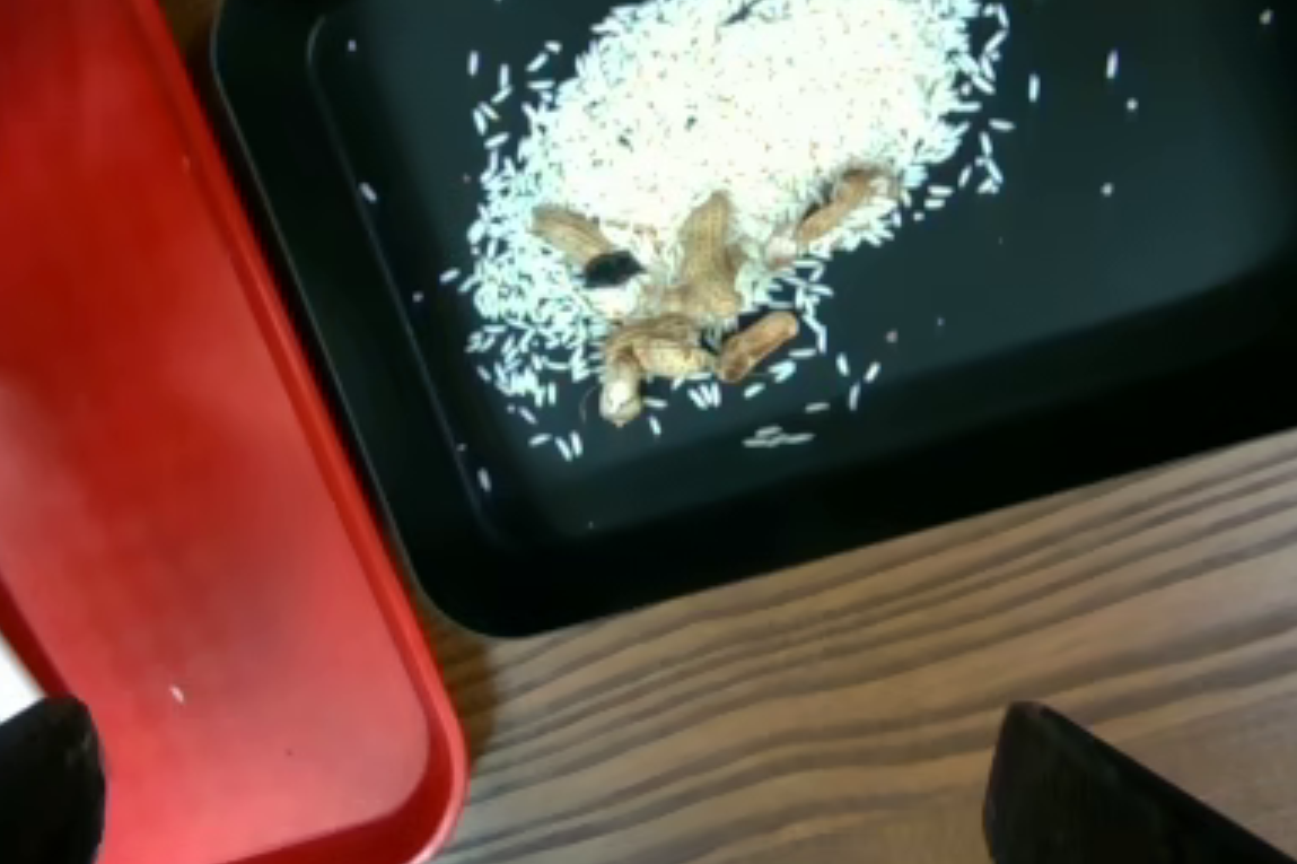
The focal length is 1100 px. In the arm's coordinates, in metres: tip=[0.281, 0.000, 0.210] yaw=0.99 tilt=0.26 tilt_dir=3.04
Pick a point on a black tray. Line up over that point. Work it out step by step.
Black tray: at (1241, 265)
Where the gripper would land: (642, 331)
Error right in the image ≈ 0.153 m
Error up in the image ≈ 0.020 m
Image right, in the arm's axes = (cos(yaw), sin(yaw)) = (cos(0.99), sin(0.99)) = (0.549, 0.836)
Image up, in the arm's axes = (-sin(yaw), cos(yaw)) = (-0.836, 0.549)
Move = error right · image right + error up · image up = 0.153 · (0.549, 0.836) + 0.020 · (-0.836, 0.549) = (0.067, 0.139) m
New position = tip + move = (0.281, 0.000) + (0.067, 0.139) = (0.348, 0.139) m
Length of the move = √(0.067² + 0.139²) = 0.154 m
Lined up to begin with (within 0.02 m)? 0.154 ≥ 0.02, so no
